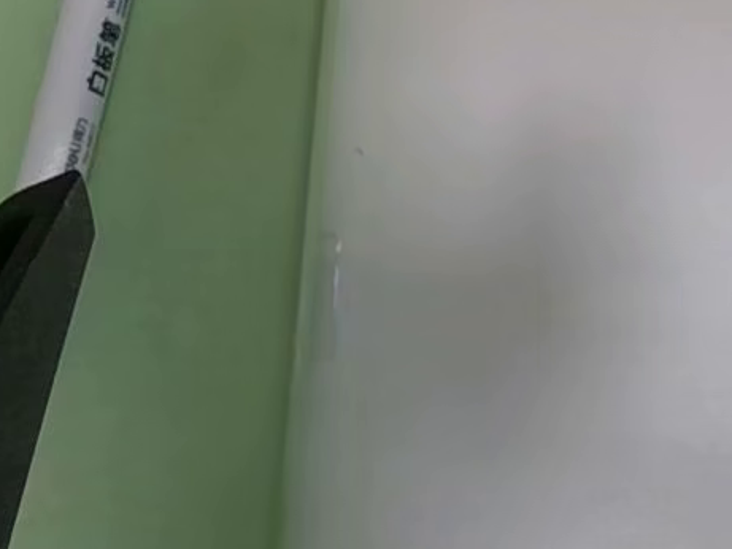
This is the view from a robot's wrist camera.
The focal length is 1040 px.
Does the photo show a marker? Return a boolean.
True
Between the spot at pixel column 626, row 433 and the spot at pixel column 515, row 548, what's the distance? [cm] Digits only.
3.7
